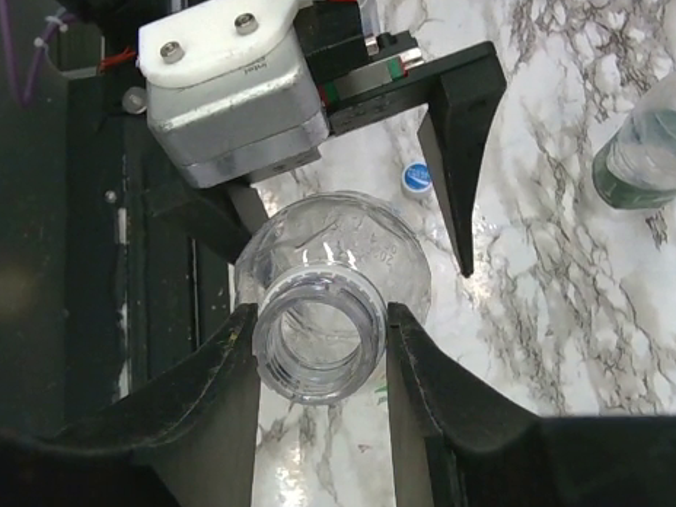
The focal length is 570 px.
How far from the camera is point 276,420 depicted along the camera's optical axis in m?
0.497

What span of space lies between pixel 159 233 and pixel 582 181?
393 millimetres

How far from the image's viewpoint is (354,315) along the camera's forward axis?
0.136 m

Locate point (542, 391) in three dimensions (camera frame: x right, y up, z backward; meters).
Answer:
(0.169, -0.114, -0.469)

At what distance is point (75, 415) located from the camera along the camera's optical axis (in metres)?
0.522

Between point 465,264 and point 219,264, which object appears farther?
point 219,264

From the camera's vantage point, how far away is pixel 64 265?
21.86 inches

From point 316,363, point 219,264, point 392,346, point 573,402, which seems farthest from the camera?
point 219,264

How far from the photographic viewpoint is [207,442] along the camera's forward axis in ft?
0.284

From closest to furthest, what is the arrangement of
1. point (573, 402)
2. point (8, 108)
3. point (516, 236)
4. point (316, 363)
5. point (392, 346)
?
point (392, 346) → point (316, 363) → point (573, 402) → point (516, 236) → point (8, 108)

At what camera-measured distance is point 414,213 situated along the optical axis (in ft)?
1.694

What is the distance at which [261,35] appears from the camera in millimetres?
136

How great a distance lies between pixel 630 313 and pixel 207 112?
0.442m

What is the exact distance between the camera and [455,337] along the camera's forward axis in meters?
0.489

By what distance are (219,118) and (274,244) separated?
4.1 centimetres

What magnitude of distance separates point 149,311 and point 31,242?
0.145m

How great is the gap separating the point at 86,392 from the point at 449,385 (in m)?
0.511

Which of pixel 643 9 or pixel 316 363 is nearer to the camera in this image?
pixel 316 363

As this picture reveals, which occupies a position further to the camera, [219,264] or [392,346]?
[219,264]

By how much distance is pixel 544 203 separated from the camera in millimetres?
500

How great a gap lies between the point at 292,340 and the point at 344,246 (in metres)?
0.030

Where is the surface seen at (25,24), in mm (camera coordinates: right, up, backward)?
(-341, 250, -620)

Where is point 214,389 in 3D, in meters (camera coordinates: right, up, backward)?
(-0.020, -0.022, -0.092)
